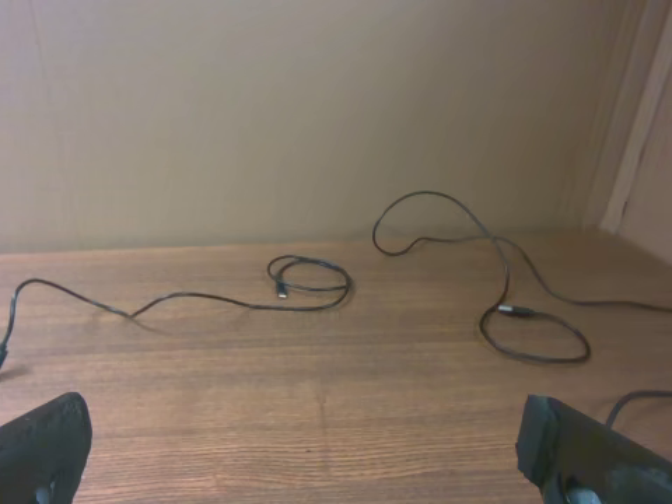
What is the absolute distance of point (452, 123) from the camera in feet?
2.027

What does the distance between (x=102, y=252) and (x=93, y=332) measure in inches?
7.42

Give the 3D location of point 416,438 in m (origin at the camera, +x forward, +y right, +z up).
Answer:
(0.330, 0.058, -0.135)

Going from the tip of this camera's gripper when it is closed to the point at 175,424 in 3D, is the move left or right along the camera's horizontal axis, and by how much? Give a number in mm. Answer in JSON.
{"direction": "left", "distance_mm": 114}

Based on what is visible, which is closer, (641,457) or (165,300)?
(641,457)

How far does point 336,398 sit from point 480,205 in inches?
16.58

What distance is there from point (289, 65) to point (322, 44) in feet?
0.156

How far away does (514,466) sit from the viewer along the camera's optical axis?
1.022ft

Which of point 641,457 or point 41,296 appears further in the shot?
point 41,296

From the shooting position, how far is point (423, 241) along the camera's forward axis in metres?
0.650

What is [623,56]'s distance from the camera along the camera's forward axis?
618 mm

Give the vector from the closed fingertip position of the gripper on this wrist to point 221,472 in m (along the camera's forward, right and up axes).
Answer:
(0.202, -0.071, -0.112)

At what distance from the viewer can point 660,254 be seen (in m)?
0.636

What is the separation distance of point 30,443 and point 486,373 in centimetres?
38.1

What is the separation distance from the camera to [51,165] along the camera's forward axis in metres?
0.552

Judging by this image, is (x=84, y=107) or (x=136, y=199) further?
(x=136, y=199)

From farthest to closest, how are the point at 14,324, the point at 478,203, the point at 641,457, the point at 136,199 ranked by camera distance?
the point at 478,203
the point at 136,199
the point at 14,324
the point at 641,457

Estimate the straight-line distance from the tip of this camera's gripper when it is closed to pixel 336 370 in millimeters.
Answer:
308

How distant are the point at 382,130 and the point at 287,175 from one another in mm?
140

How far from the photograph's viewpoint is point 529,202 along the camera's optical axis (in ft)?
2.260

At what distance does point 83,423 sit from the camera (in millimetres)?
90

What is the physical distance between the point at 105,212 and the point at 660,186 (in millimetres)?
747

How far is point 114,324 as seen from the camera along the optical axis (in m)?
0.444

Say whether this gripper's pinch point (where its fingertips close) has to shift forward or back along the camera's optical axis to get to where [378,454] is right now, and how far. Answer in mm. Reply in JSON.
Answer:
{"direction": "forward", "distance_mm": 222}

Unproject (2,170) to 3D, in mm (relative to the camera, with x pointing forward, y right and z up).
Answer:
(544, -419, 103)

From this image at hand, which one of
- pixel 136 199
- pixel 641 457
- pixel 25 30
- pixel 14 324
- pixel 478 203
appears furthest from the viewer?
pixel 478 203

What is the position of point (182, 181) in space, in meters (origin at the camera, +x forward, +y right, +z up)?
(0.589, -0.203, 0.093)
